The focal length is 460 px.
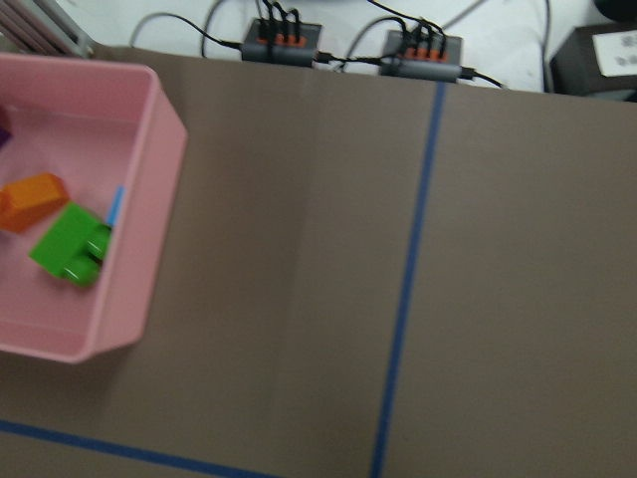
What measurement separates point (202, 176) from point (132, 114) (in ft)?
0.309

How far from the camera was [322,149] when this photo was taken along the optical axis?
45.9 cm

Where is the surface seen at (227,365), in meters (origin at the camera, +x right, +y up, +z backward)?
(-0.086, -0.119, -0.427)

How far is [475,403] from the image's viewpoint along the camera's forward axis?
1.333ft

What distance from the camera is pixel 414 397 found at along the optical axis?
0.411 meters

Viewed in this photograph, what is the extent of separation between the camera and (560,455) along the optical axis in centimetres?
39.4

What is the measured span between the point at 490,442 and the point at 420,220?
0.673ft

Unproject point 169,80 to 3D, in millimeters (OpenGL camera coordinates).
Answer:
(-158, 166, -486)

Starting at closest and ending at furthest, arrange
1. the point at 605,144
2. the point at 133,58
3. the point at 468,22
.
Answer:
1. the point at 605,144
2. the point at 133,58
3. the point at 468,22

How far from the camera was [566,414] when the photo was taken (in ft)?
1.309

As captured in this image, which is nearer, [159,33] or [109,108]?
[109,108]

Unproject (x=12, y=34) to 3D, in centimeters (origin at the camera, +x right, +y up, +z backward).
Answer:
(-30.4, 20.1, -45.2)

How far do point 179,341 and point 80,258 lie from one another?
121mm

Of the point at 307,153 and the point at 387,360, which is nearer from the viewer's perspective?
the point at 387,360

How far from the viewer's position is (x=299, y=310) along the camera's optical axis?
432 millimetres

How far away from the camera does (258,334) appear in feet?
1.413

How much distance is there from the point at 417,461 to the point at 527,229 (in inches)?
9.13

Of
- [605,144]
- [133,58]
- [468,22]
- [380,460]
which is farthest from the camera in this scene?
[468,22]

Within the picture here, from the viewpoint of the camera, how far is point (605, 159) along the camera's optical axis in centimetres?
43.7

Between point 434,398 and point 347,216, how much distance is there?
0.184 metres

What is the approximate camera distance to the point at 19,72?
1.354 ft

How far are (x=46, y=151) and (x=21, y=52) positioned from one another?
0.404 ft
